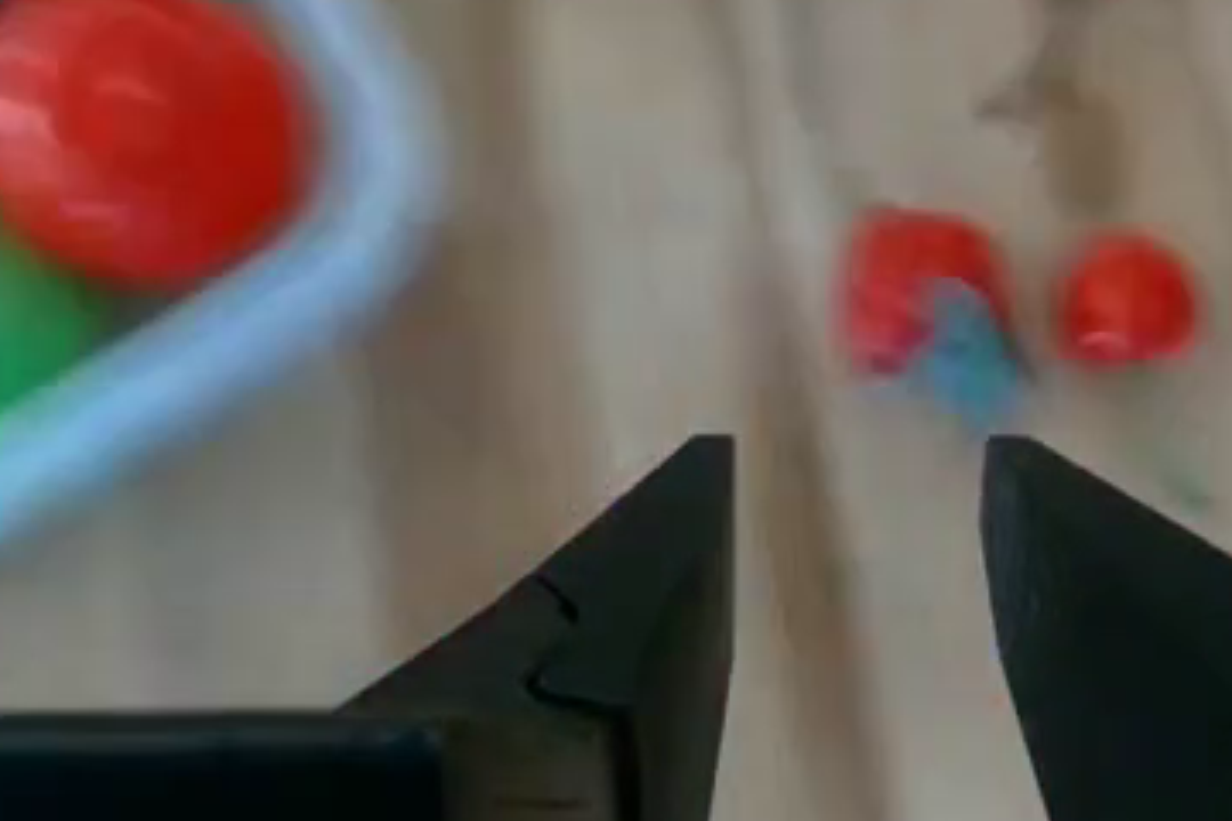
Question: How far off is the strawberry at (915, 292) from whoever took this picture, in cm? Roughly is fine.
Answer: Its depth is about 20 cm.

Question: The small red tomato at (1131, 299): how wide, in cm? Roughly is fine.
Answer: Around 3 cm across.

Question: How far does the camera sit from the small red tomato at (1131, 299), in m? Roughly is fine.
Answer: That's 0.21 m.

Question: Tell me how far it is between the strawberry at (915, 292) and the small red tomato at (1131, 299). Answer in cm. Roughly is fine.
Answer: Looks like 4 cm.

